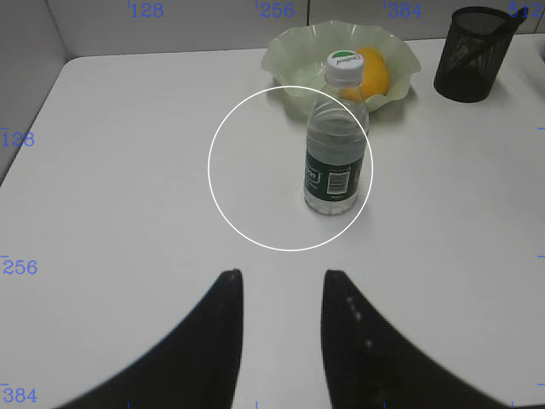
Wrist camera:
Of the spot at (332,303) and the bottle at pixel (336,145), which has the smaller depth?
spot at (332,303)
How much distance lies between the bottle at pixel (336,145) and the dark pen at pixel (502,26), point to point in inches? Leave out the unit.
12.5
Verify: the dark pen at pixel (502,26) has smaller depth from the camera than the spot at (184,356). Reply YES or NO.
NO.
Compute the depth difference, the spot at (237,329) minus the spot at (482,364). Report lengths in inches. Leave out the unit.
-9.2
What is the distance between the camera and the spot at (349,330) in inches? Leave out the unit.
3.4
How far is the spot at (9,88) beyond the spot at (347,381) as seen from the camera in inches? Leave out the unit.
17.0
